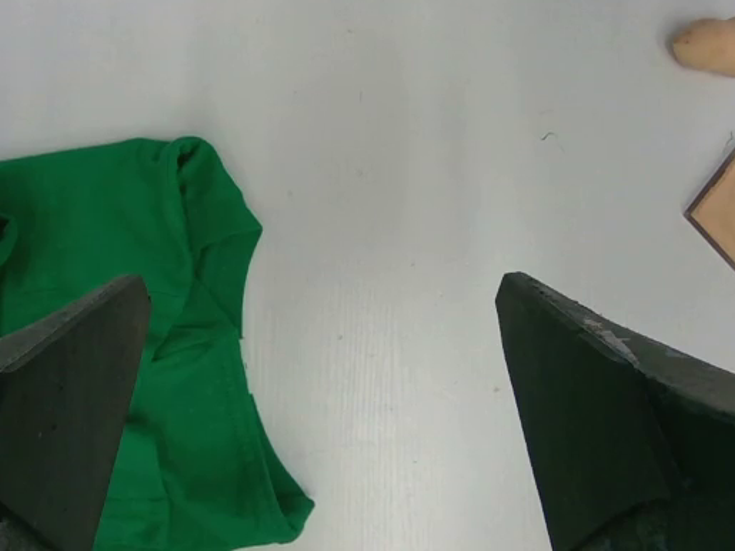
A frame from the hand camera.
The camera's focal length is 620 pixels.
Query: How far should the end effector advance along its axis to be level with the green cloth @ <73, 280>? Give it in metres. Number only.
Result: 0.088
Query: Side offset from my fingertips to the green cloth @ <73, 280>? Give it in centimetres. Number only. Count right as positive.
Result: -12.5
